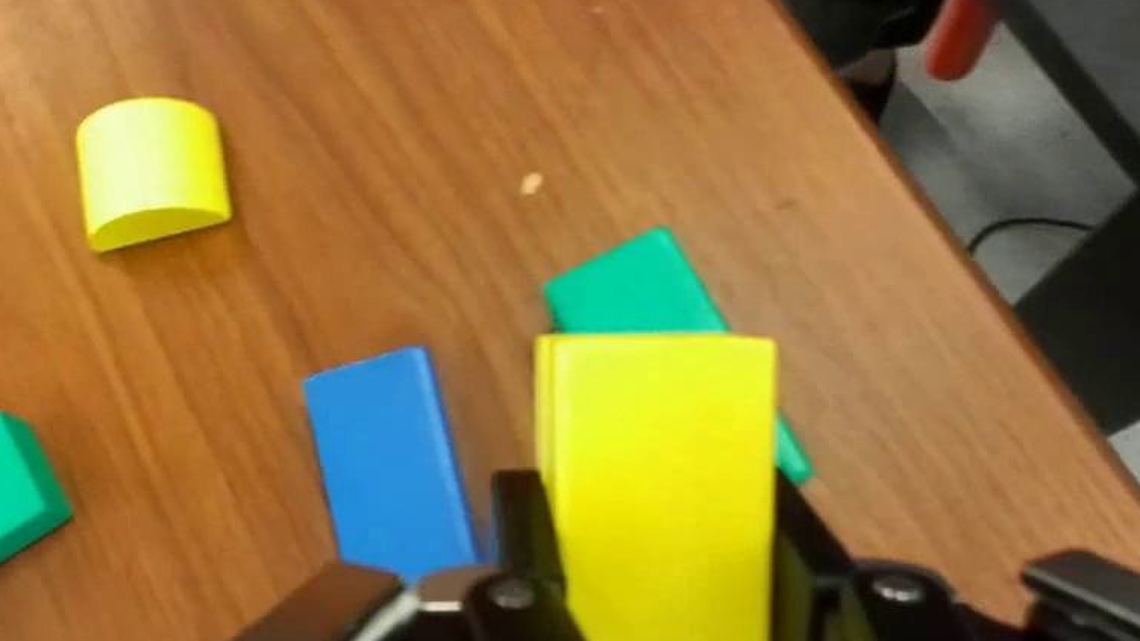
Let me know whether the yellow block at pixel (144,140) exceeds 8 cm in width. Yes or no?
no
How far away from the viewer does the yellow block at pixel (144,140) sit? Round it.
27 cm
